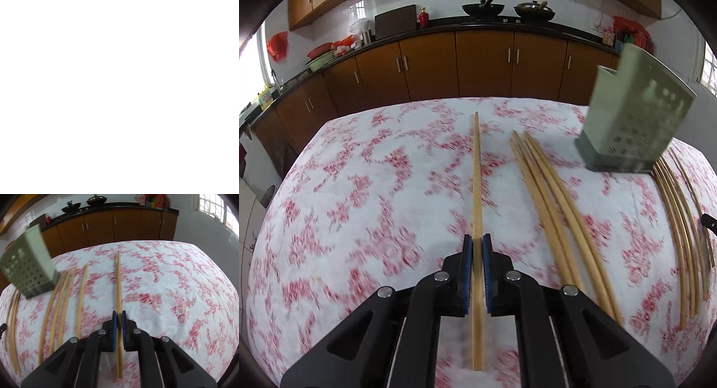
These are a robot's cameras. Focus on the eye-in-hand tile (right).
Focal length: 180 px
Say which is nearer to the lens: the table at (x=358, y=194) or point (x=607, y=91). Point (x=607, y=91) is nearer.
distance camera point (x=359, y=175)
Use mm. That's 168 millimetres.
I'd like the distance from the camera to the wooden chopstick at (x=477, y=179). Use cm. Looks like 15.7 centimetres.
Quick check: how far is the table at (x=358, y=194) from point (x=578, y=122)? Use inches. It comes to 11.5 inches.
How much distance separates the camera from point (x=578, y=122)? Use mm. Roughly 225 millimetres.
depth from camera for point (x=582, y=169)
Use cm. Maybe 16.9 centimetres.
